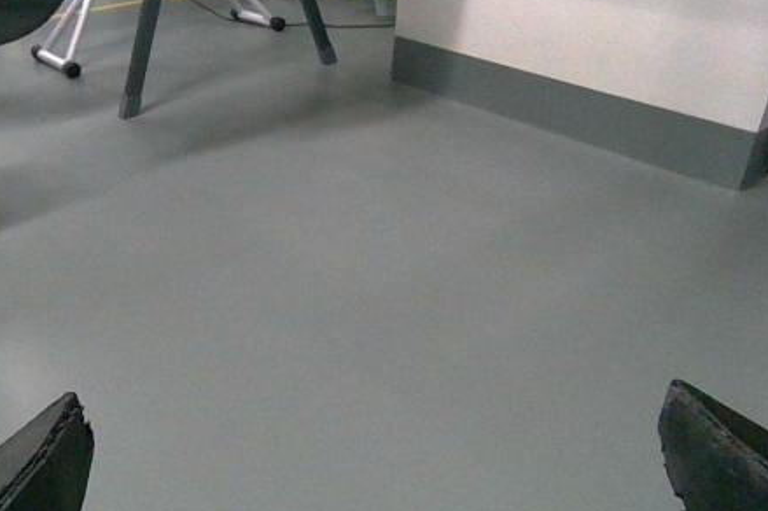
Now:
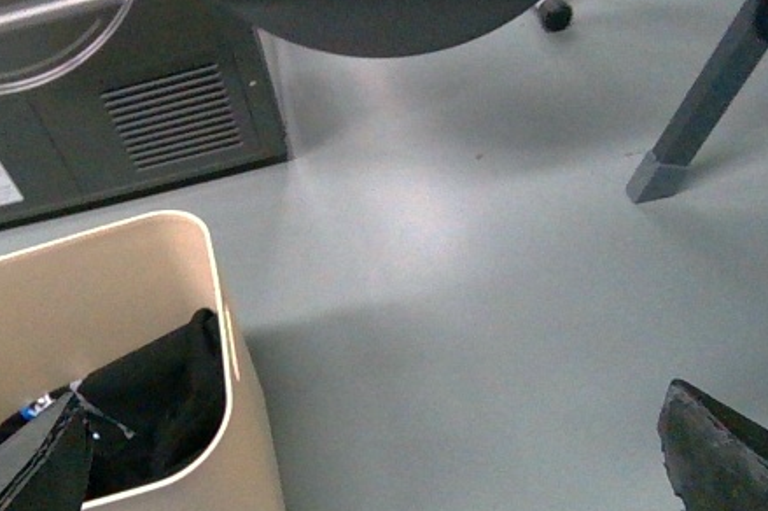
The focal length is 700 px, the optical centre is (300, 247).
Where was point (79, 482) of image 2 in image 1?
on the gripper
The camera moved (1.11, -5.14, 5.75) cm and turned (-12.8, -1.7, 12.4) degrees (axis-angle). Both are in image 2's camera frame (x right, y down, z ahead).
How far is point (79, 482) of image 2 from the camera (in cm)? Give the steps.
Match in image 1: it moves with the camera, so can't triangulate
Depth by eye ≈ 9.6 cm
